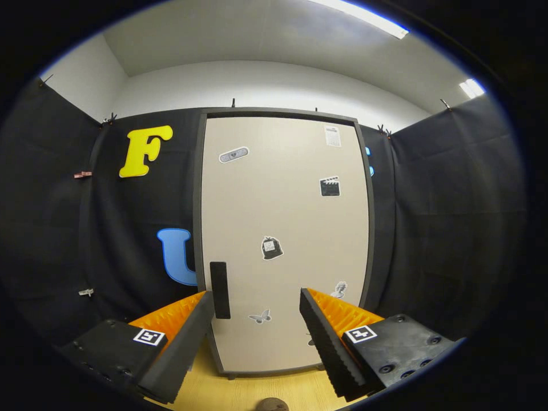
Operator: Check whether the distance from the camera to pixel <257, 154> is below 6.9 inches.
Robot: no
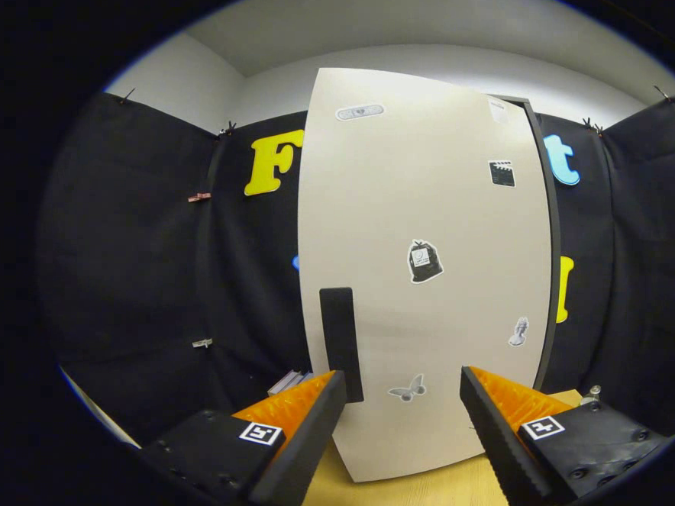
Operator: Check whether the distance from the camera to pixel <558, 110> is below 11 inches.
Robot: no
